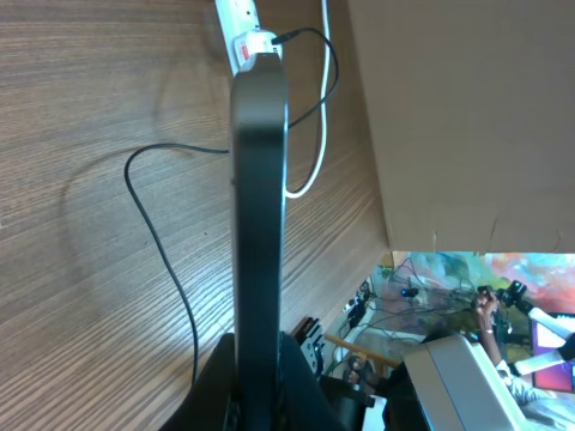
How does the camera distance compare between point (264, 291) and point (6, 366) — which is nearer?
point (264, 291)

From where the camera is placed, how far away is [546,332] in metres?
2.173

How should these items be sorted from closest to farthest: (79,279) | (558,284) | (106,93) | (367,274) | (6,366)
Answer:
(6,366), (79,279), (106,93), (367,274), (558,284)

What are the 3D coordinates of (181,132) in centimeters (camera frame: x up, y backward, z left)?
(10.0, -46.0, 12.8)

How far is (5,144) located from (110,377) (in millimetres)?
245

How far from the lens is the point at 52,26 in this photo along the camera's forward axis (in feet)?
1.112

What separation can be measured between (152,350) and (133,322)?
43 mm

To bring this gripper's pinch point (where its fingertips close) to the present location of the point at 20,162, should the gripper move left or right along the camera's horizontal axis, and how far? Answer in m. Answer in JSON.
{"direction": "left", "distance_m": 0.222}

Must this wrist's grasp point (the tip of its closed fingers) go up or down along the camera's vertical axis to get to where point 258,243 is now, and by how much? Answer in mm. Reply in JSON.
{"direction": "up", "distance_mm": 29}

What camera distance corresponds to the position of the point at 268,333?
0.072m

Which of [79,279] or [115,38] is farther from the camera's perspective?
[115,38]

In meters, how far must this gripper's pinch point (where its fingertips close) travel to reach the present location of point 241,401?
0.019

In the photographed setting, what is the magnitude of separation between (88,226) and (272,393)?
346 mm

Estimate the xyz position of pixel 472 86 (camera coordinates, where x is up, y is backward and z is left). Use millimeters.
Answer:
(244, -757, -348)

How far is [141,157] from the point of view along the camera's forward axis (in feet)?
1.365

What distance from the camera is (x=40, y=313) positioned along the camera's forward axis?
0.328 m

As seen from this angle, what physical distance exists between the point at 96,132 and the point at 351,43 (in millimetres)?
628

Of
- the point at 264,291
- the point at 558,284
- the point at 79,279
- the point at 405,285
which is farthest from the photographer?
the point at 405,285

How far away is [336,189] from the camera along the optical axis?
2.533 feet

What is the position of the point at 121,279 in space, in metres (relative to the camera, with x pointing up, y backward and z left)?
(-0.067, -0.394, 0.174)

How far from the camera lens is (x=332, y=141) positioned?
2.495 ft

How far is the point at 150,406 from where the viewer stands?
1.377 feet

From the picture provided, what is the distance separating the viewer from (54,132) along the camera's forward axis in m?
0.340

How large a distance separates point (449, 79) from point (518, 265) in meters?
1.893

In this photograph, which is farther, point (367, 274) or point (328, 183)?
point (367, 274)

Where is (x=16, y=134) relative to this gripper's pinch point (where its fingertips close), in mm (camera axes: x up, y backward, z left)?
(103, -219, 224)

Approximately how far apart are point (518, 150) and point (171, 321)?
2.283 feet
